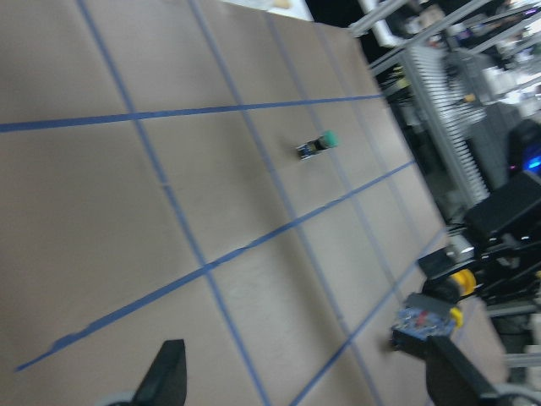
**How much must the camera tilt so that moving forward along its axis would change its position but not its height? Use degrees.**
48

